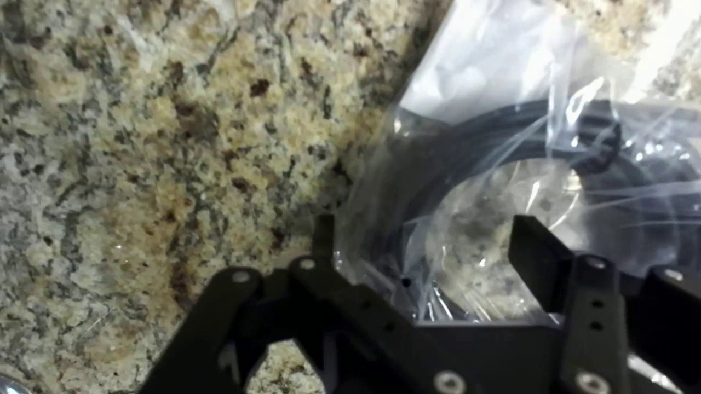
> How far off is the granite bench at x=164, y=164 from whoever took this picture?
168 mm
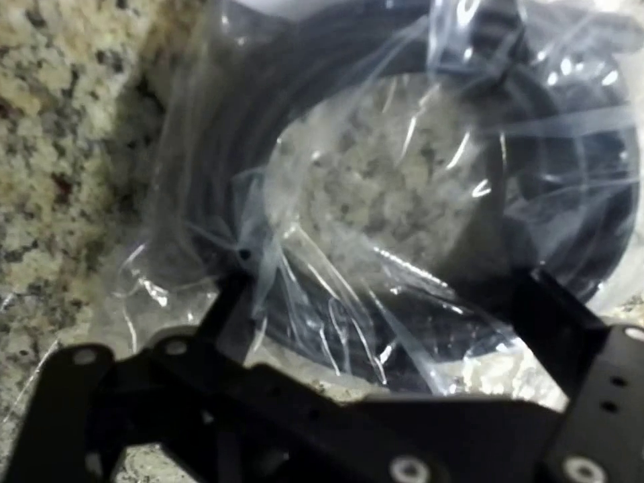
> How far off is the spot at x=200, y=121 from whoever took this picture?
147 mm
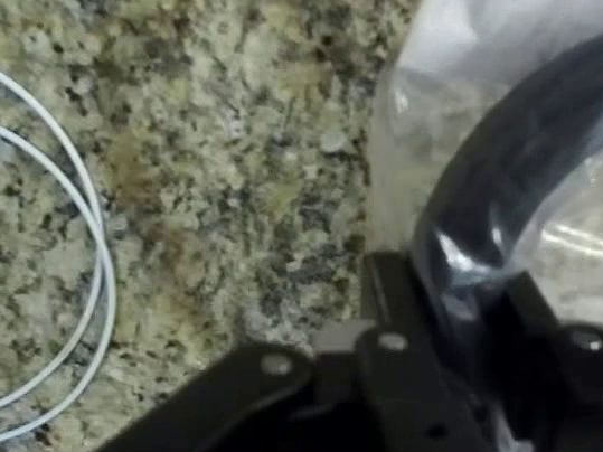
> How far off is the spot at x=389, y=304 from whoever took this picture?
146 mm
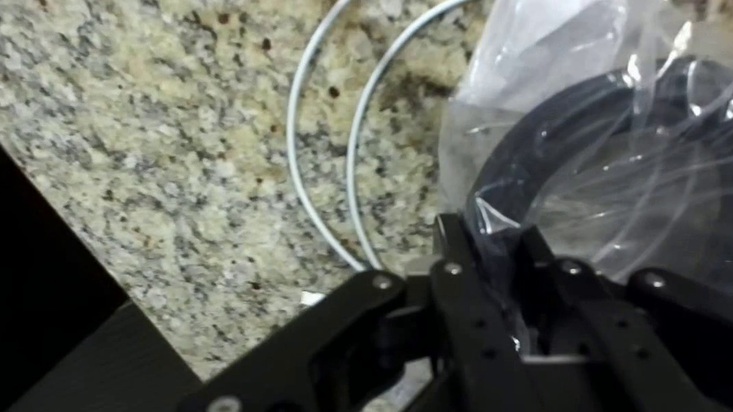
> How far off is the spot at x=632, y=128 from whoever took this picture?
163 mm
